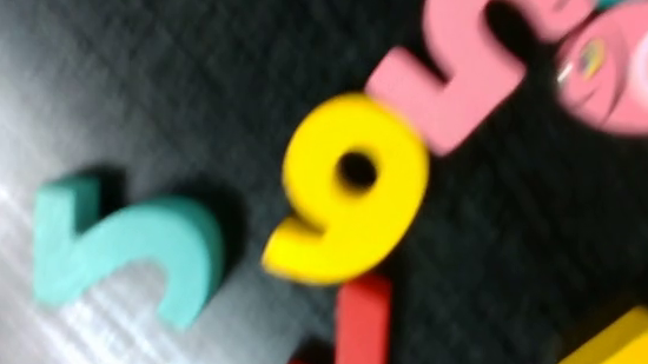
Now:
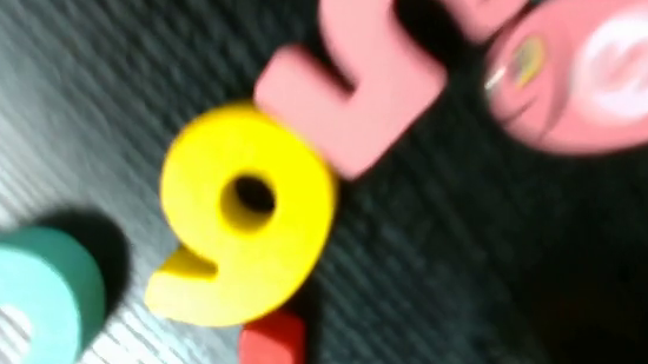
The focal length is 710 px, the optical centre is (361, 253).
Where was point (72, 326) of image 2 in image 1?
[201, 279]
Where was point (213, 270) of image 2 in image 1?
[322, 232]
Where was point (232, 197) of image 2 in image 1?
[341, 171]
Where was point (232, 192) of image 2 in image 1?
[341, 167]
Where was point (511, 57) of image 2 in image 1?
[578, 55]
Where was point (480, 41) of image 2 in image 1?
[552, 43]
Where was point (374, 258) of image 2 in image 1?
[453, 230]
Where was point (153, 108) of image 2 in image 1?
[278, 100]
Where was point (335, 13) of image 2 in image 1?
[436, 19]
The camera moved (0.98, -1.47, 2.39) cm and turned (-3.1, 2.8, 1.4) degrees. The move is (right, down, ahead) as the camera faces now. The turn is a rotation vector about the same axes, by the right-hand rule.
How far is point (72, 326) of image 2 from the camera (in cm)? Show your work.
Match in image 1: (201, 279)
Lens distortion: small
With the camera's turn undone = (201, 279) rotated by (3.1, -2.8, -1.4) degrees = (164, 245)
Parallax in x = 164 - 72 = 92 px
Pixels from centre = 164 - 361 = -197 px
Depth = (focal length × move right - pixels from centre × move ahead) / parallax = (710 × 0.98 - (-197) × 2.39) / 92 = (695.8 - (-470.83)) / 92 = 1166.63 / 92 = 12.7 cm
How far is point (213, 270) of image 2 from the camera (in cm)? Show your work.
Match in image 1: (322, 232)
Lens distortion: small
With the camera's turn undone = (322, 232) rotated by (3.1, -2.8, -1.4) degrees = (286, 195)
Parallax in y = 195 - 270 = -75 px
Pixels from centre = 195 - 253 = -58 px
Depth = (focal length × move down - pixels from centre × move ahead) / parallax = (710 × (-1.47) - (-58) × 2.39) / (-75) = (-1043.7 - (-138.62)) / (-75) = -905.08 / (-75) = 12.1 cm
